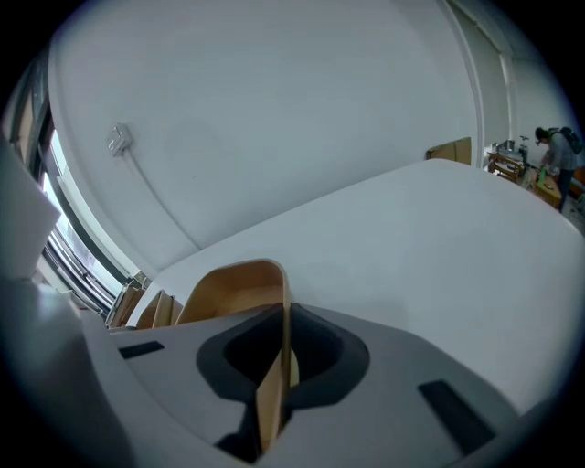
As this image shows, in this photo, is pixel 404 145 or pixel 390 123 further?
pixel 404 145

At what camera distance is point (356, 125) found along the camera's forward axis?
1.117ft

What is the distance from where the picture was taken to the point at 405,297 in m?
0.14

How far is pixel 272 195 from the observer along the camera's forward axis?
41.8 centimetres

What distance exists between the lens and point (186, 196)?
37.6 cm

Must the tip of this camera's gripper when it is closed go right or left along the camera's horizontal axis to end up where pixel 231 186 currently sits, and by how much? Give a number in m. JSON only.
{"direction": "left", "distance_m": 0.170}

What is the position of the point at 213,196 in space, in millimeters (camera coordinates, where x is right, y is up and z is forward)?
(-241, 122, 392)

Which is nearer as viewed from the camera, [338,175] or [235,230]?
[338,175]

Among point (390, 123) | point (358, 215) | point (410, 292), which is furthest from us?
point (390, 123)

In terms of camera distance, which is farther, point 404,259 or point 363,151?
point 363,151

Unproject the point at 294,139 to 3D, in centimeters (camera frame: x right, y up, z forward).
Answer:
(1.2, 27.0, 34.5)

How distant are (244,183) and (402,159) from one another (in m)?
0.58

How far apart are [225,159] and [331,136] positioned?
0.32 meters

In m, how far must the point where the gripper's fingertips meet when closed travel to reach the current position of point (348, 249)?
0.16

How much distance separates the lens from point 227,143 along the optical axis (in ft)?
1.06

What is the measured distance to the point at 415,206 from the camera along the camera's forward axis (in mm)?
213

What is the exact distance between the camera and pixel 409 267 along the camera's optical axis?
0.16 meters

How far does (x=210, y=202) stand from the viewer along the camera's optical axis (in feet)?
1.31

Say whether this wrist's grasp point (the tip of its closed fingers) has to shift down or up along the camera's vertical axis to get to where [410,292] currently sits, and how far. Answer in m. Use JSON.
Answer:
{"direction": "down", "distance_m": 0.024}

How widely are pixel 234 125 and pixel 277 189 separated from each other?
22.2 cm

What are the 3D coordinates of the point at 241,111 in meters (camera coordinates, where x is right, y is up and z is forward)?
(-0.130, 0.331, 0.284)

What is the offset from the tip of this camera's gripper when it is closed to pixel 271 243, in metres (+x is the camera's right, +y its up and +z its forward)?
(-0.036, 0.034, 0.194)

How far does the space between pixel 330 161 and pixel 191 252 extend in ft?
1.98

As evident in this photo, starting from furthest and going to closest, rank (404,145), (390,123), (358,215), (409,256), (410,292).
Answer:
(404,145)
(390,123)
(358,215)
(409,256)
(410,292)

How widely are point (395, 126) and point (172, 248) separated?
95.9cm

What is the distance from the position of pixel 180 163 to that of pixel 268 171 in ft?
0.89

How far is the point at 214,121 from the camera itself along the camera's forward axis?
0.28 meters
